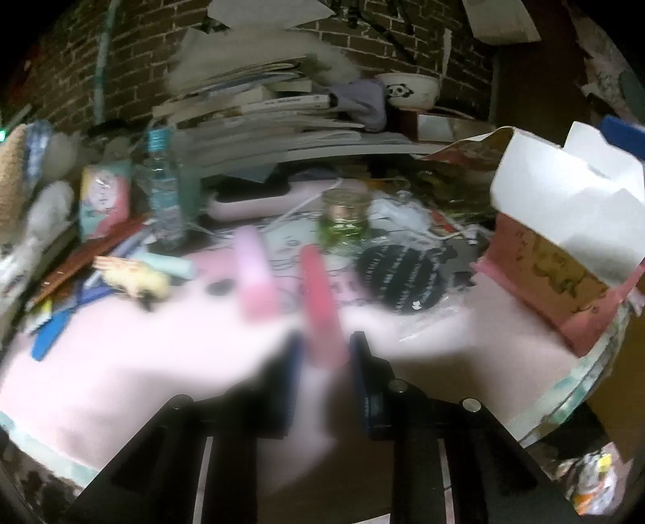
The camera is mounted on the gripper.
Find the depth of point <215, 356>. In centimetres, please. 12.2 centimetres
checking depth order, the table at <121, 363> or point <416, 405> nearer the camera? point <416, 405>
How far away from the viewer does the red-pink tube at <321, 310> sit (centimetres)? 13.9 centimetres
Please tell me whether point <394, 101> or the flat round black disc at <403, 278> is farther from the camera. point <394, 101>
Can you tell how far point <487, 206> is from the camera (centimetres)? 30.0 centimetres
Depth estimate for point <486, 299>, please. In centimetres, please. 17.2 centimetres
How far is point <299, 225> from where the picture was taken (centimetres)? 25.7 centimetres
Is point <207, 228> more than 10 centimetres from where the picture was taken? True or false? true
